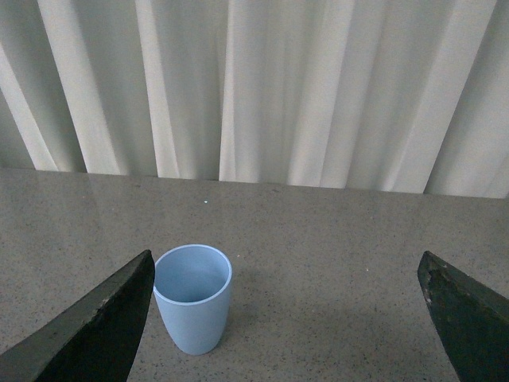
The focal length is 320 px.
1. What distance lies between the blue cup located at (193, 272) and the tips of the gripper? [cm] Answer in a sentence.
Measured at the fingertips, my distance to the blue cup located at (193, 272) is 27.6 centimeters.
